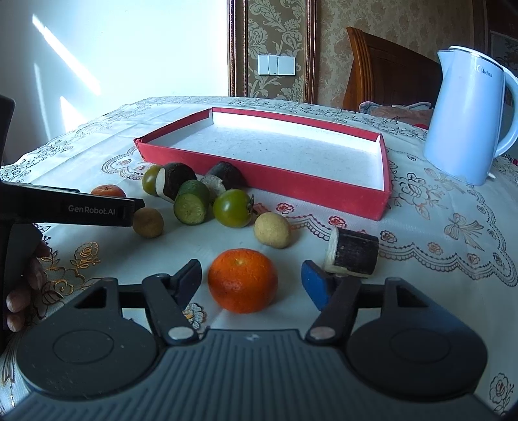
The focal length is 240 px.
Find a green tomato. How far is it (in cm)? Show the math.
Location: (232, 205)
Opposite edges: (213, 205), (252, 210)
Span in pixels = sqrt((252 - 213)^2 + (210 - 205)^2) = 39 px
Actual span: about 3.5 cm
Depth = focal length * actual span / span in pixels = 240 * 3.5 / 39 = 21.5 cm
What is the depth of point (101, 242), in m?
0.193
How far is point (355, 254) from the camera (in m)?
0.150
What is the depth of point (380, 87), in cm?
106.3
